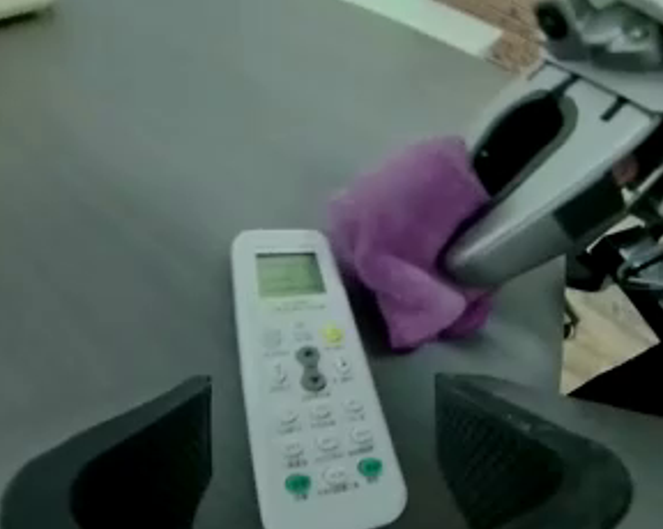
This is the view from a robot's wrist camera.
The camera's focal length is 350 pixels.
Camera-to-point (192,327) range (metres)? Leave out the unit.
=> 0.148
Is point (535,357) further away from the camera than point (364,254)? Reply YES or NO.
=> YES
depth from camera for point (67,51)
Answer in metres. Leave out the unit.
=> 0.263
